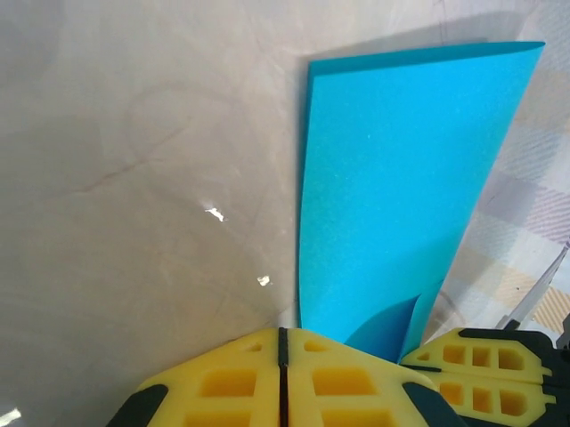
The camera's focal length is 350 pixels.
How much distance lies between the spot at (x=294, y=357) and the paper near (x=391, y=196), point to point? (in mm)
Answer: About 51 mm
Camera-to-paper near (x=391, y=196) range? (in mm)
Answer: About 97 mm
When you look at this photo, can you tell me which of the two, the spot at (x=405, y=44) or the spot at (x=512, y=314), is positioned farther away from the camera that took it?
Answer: The spot at (x=512, y=314)
